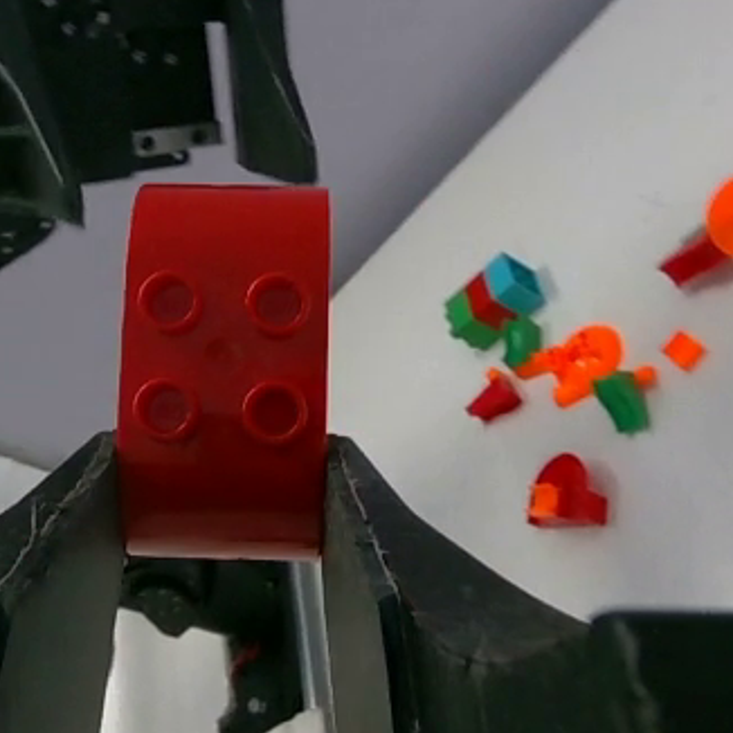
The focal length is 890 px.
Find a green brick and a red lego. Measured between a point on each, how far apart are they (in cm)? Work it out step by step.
Green brick: at (621, 394), depth ≈ 48.0 cm
Red lego: at (225, 288), depth ≈ 13.7 cm
Offset across the image ≈ 20.8 cm
Depth offset = 48.0 − 13.7 = 34.3 cm
Distance = √(offset across the image² + depth offset²) = √(20.8² + 34.3²) = 40.1 cm
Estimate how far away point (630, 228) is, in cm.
54.8
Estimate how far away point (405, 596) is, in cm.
7.8
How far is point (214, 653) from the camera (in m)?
0.77
